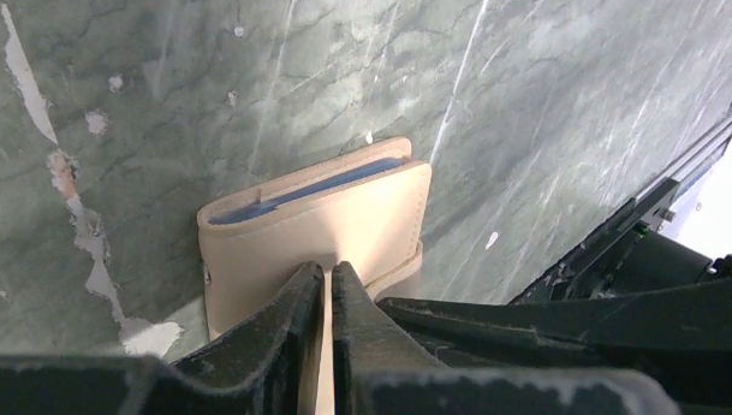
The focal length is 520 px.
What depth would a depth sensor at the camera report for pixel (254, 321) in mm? 99 mm
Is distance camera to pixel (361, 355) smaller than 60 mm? no
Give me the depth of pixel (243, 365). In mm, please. 77 mm
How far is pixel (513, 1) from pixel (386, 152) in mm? 72 mm
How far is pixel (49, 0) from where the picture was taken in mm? 85 mm
